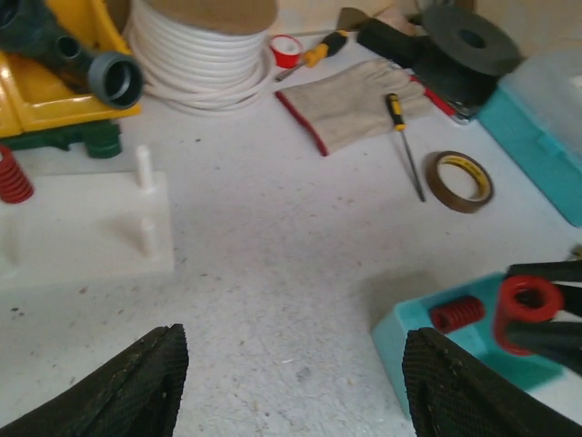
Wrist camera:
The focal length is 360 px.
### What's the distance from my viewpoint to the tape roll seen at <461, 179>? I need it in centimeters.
53.1 centimeters

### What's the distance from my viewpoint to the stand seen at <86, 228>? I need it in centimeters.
34.7 centimeters

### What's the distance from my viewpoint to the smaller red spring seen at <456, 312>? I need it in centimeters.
37.2 centimeters

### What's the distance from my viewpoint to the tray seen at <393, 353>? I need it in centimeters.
33.5 centimeters

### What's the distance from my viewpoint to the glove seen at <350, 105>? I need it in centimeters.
53.2 centimeters

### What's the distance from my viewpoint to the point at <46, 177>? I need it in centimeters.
35.7 centimeters

